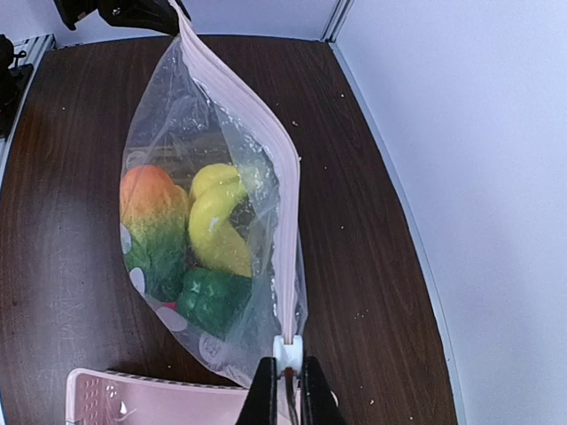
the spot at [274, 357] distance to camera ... 9 cm.
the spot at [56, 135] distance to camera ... 40 cm.
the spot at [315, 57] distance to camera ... 65 cm.
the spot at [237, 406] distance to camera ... 33 cm.
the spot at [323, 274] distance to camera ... 44 cm.
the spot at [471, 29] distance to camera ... 35 cm.
